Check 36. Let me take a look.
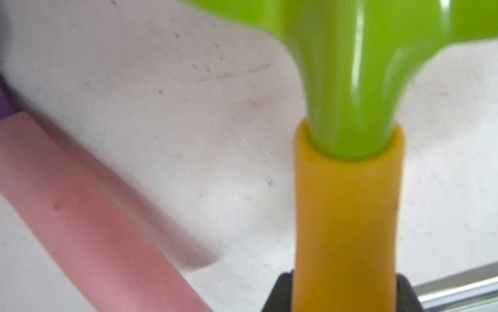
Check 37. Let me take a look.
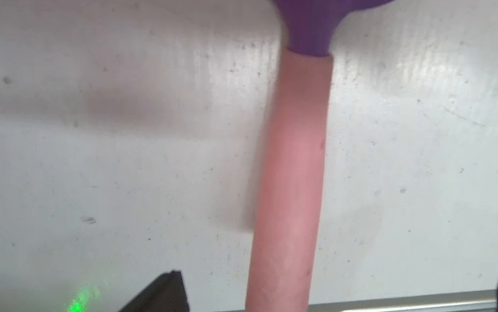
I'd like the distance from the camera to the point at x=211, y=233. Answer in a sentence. The image puts the point at x=211, y=233 at a depth of 16.9 centimetres.
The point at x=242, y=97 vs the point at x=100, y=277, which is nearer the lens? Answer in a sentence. Out of the point at x=242, y=97 and the point at x=100, y=277, closest to the camera is the point at x=242, y=97.
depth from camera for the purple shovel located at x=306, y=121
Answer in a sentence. The distance from the camera to the purple shovel located at x=306, y=121 comes out to 10.4 centimetres.
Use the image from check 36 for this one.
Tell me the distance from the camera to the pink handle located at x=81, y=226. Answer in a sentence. The camera sees the pink handle located at x=81, y=226 at a depth of 12.5 centimetres.
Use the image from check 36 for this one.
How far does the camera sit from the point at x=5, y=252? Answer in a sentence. From where the picture was taken, the point at x=5, y=252 is about 19.5 centimetres away.
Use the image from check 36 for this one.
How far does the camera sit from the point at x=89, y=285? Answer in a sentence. The point at x=89, y=285 has a depth from the camera of 13.1 centimetres.
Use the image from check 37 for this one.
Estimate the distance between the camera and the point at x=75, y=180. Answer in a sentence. The z-distance from the camera to the point at x=75, y=180 is 15.2 centimetres.
